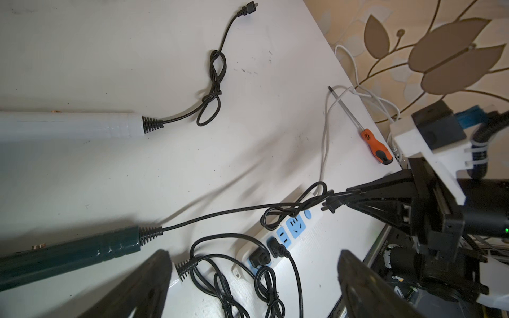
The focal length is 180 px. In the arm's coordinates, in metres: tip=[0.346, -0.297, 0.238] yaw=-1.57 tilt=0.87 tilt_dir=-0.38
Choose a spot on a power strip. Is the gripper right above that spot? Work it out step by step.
Power strip: at (294, 226)
Where the gripper would land: (199, 233)
Offset right in the image: about 0.163 m
Offset up in the image: about 0.008 m
Image right, in the arm's axes = (cos(yaw), sin(yaw)) = (cos(-1.57), sin(-1.57)) = (0.001, -1.000)
Image up, in the arm's axes = (-sin(yaw), cos(yaw)) = (1.000, 0.001)
Move = offset right * image right + offset up * image up = 0.163 * (0.001, -1.000) + 0.008 * (1.000, 0.001) = (0.008, -0.163) m
Goal = tip + move = (0.346, -0.297) + (0.008, -0.163) = (0.354, -0.460) m
Length of the move = sqrt(0.008^2 + (-0.163)^2) = 0.163 m
Lined up (within 0.02 m)? 0.163 >= 0.02, so no
